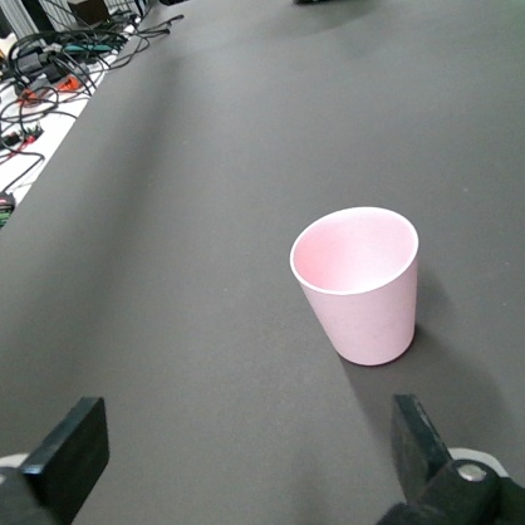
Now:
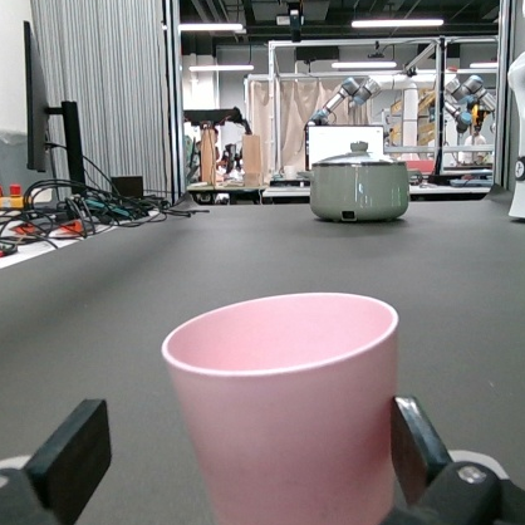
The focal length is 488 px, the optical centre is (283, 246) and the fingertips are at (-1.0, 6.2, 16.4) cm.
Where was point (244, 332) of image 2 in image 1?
[314, 253]
